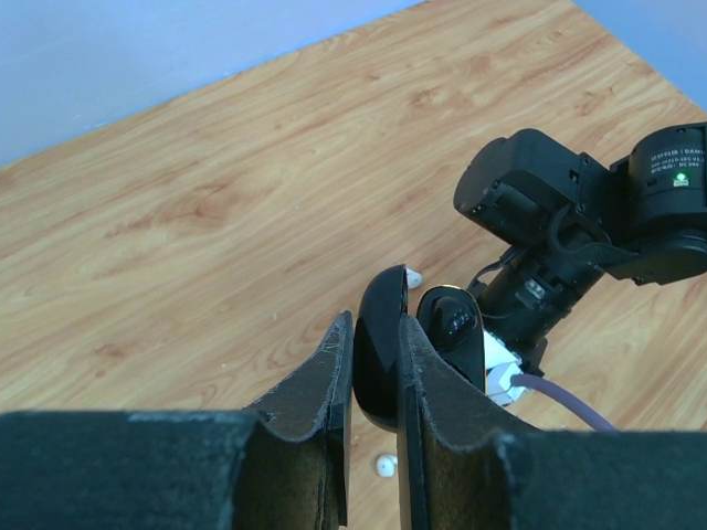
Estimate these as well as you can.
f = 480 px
depth at the spot at pixel [51, 261] - 47 centimetres
viewer distance to the spot at pixel [458, 303] - 16 centimetres
greater camera distance (the spot at pixel [493, 246], the spot at pixel [566, 290]) - The spot at pixel [493, 246]
